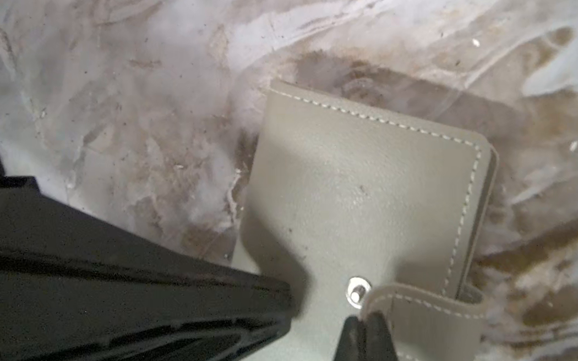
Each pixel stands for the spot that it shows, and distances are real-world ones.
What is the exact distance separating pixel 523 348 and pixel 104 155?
0.18m

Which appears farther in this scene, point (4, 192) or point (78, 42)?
point (78, 42)

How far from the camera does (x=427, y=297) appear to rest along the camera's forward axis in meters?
0.10

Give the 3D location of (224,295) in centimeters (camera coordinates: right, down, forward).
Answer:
(-1.6, 2.8, 11.1)

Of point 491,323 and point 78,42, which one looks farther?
point 78,42

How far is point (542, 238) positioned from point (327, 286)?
2.58 inches

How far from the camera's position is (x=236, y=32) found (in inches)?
5.78

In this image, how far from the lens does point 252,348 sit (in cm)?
12.3

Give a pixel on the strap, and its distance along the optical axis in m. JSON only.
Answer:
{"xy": [429, 315], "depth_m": 0.098}

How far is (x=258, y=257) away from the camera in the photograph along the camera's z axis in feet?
0.43

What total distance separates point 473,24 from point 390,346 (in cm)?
8.8

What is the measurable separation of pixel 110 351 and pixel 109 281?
14mm

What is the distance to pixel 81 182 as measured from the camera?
20.0cm

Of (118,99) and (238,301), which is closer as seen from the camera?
(238,301)

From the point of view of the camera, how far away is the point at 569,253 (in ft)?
0.32

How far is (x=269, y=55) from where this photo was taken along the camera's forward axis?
140mm

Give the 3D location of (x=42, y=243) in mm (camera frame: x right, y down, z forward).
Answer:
(-55, 12, 104)

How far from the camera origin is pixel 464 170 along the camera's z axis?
9.3 cm
